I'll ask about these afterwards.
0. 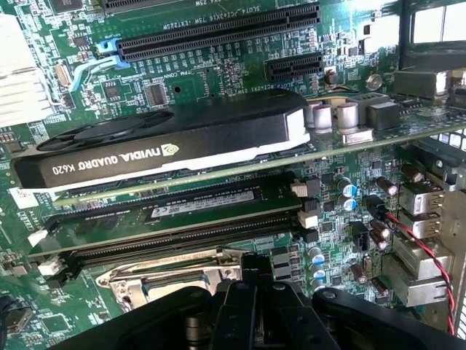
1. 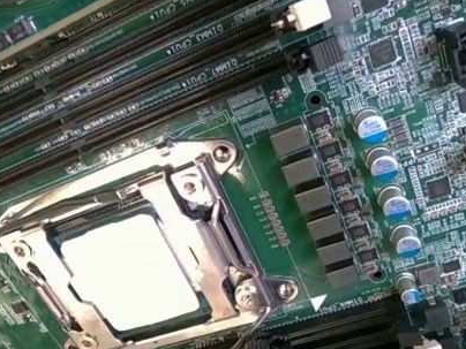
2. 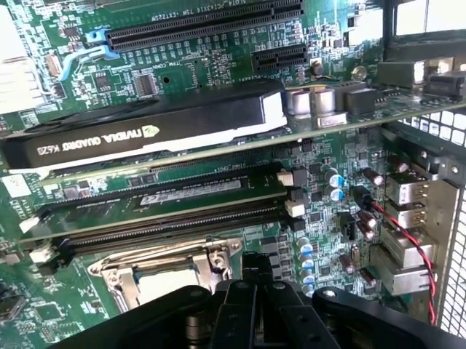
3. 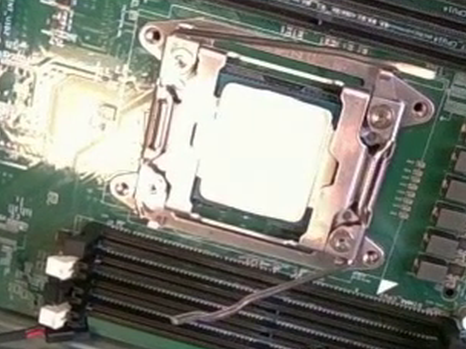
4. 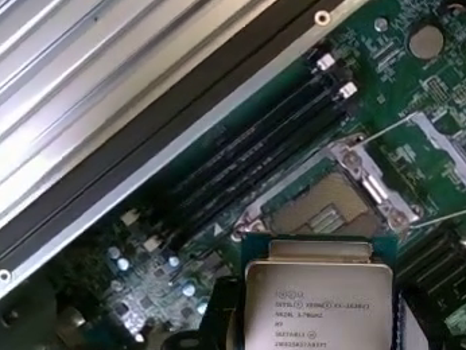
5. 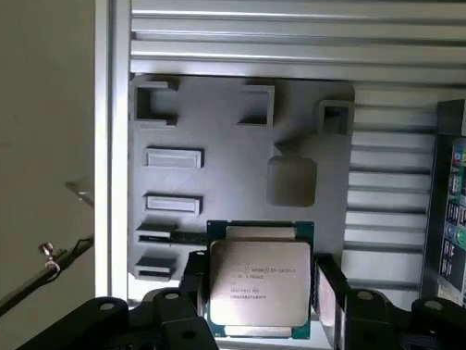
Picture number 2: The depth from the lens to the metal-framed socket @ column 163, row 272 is 0.184 m.
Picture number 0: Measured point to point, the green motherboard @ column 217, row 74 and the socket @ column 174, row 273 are 0.121 m apart.
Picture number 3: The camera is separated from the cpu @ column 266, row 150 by 0.205 m.
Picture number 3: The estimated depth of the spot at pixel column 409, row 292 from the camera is 0.219 m.
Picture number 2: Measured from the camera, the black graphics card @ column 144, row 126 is 0.083 m away.
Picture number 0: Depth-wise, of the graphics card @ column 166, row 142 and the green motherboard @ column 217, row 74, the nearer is the graphics card.
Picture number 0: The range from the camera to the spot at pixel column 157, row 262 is 0.180 m.
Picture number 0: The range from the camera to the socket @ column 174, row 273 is 0.179 m.
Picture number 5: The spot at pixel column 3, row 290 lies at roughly 1.343 m from the camera.
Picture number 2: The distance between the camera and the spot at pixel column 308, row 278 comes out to 0.191 m.
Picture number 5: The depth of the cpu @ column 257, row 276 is 0.139 m.
